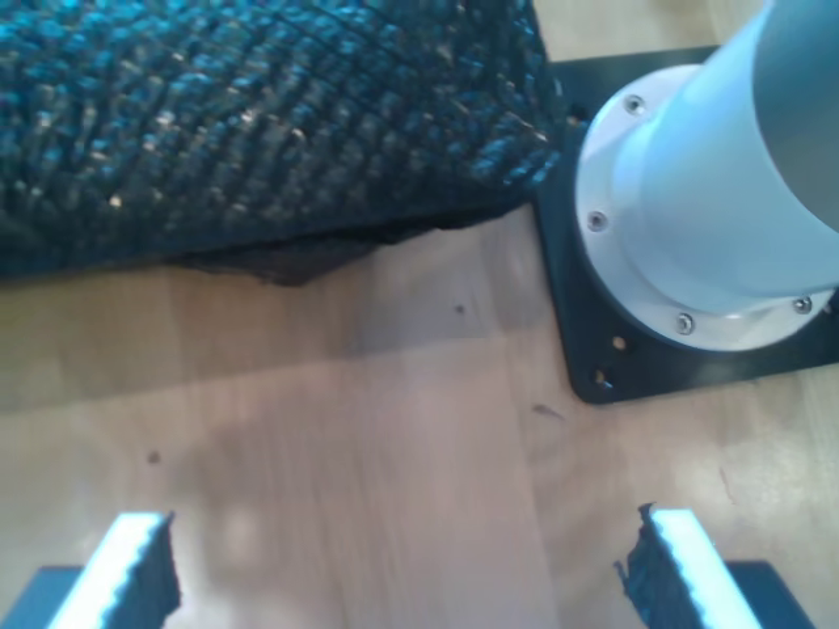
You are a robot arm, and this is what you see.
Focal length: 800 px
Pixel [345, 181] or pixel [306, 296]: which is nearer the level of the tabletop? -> pixel [306, 296]
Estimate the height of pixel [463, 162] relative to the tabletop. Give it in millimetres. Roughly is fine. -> 97 millimeters
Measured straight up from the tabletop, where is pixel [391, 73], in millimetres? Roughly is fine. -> 100 millimeters
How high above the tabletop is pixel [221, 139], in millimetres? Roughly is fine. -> 98 millimeters
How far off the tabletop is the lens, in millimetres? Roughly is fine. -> 317 millimeters
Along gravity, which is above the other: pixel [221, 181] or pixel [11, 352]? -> pixel [221, 181]
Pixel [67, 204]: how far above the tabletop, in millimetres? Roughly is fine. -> 96 millimeters
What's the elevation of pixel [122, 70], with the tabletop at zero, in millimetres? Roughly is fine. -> 98 millimeters
